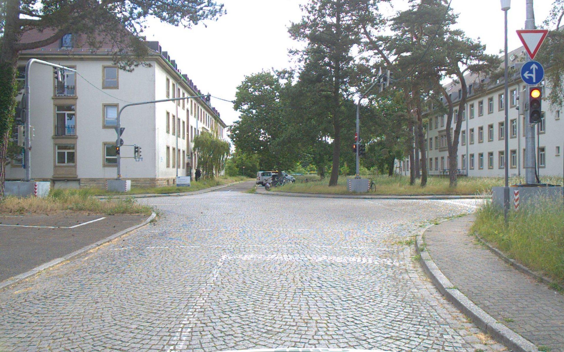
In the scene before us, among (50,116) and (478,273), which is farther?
(50,116)

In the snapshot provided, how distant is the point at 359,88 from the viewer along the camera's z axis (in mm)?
39791

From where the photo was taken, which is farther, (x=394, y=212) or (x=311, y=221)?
(x=394, y=212)

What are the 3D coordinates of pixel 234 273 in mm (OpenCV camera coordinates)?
(-814, 1486, 7355)

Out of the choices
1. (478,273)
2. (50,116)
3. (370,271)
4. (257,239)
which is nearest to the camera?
(478,273)

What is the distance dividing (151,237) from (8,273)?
14.4 feet

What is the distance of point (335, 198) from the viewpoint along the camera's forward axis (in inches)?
1109

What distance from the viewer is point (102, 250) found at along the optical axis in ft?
33.9

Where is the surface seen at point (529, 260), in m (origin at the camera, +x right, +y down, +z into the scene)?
(3.69, 1.26, 7.20)

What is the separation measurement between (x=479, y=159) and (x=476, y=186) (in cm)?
3635

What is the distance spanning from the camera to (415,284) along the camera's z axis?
697 centimetres

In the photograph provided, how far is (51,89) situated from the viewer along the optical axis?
4433 cm

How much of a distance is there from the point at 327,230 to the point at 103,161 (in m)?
36.5

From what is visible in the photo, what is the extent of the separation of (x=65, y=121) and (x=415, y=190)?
3457 cm

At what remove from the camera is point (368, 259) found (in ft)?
28.9

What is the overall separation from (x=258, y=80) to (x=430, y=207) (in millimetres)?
36593

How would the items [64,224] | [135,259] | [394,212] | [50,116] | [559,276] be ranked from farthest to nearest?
[50,116], [394,212], [64,224], [135,259], [559,276]

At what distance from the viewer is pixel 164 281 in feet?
23.2

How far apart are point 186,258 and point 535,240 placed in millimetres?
6092

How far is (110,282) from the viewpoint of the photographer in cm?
698

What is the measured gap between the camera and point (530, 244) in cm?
795

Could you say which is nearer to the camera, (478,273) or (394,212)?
(478,273)

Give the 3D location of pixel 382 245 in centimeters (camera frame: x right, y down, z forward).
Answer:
(212, 155, 1056)
